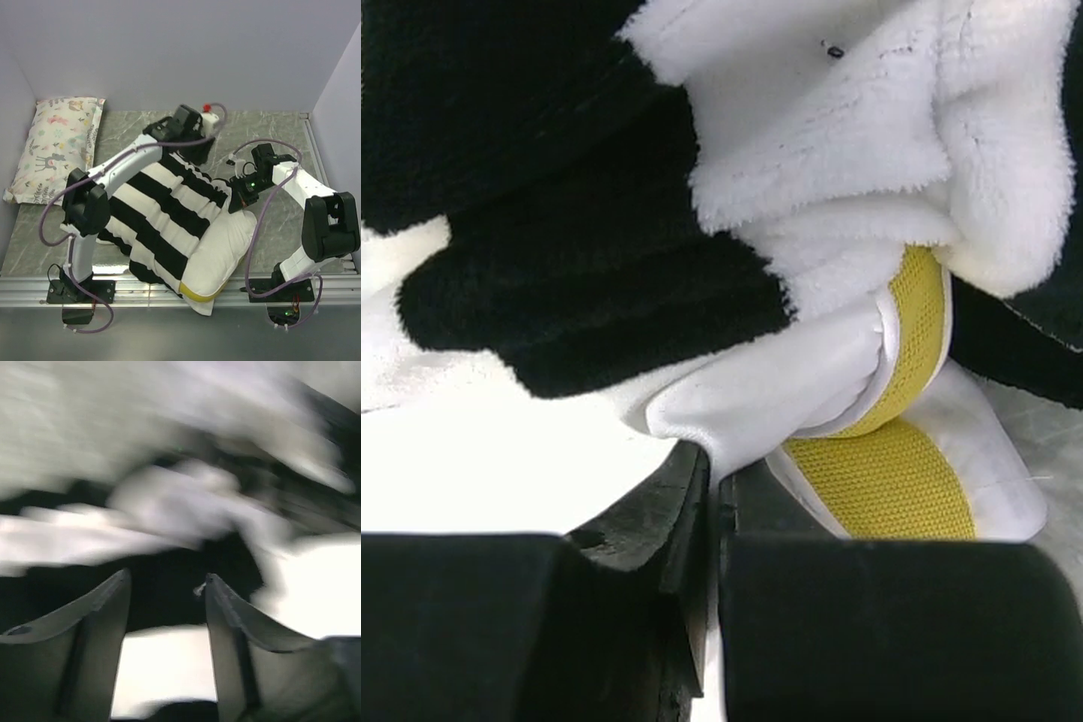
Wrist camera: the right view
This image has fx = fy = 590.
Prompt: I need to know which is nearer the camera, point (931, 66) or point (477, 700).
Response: point (477, 700)

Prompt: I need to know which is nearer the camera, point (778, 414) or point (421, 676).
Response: point (421, 676)

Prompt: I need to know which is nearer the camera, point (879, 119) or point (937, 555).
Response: point (937, 555)

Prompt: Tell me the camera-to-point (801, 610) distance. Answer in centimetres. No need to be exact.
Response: 3

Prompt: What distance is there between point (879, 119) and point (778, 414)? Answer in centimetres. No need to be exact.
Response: 7

